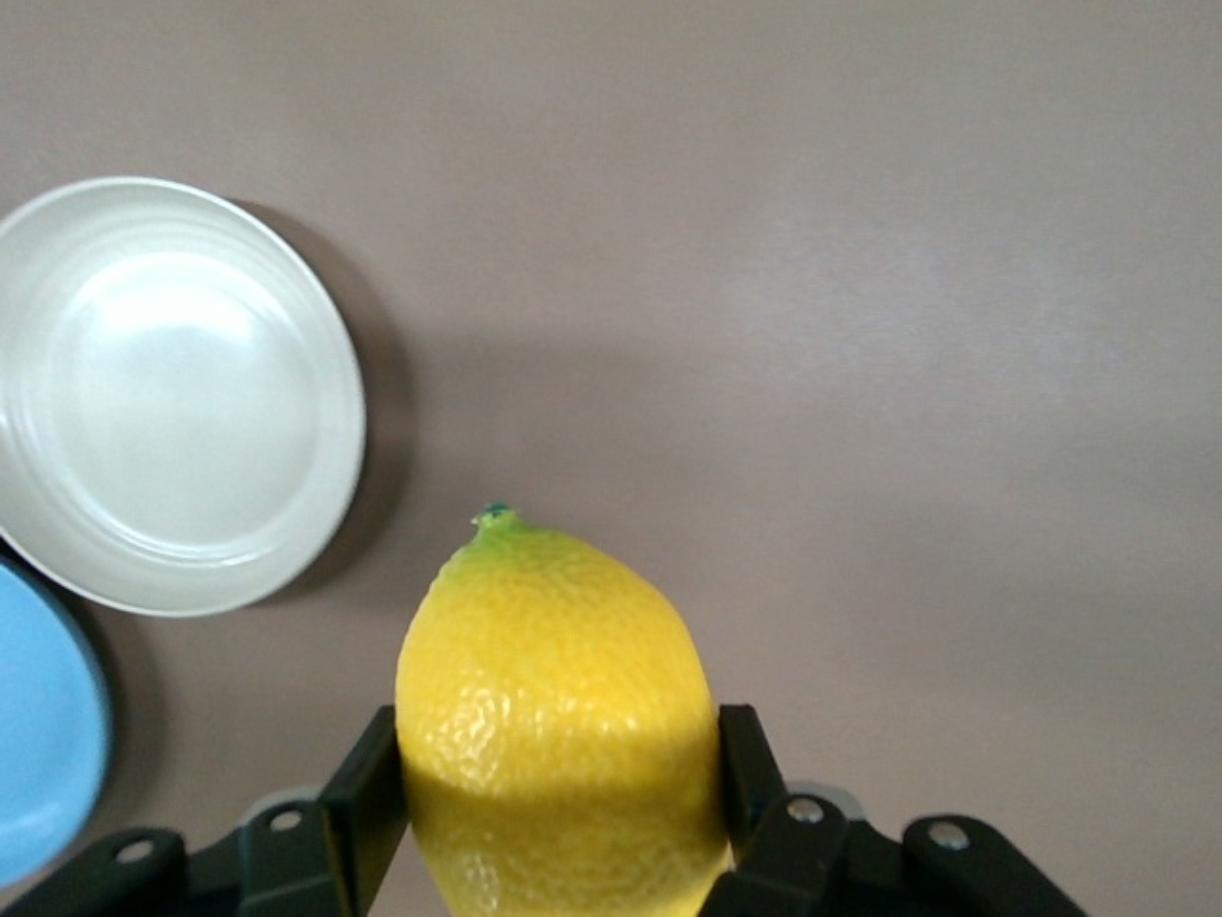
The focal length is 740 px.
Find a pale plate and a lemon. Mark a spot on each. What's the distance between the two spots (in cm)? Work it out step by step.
Pale plate: at (184, 402), depth ≈ 34.1 cm
Lemon: at (558, 715), depth ≈ 12.6 cm
Gap in the image plane ≈ 20.3 cm
Depth gap = 34.1 - 12.6 = 21.5 cm
Distance = √(gap in the image plane² + depth gap²) = √(20.3² + 21.5²) = 29.6 cm
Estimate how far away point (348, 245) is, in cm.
33.7
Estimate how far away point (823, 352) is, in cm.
33.2
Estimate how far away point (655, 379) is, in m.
0.339
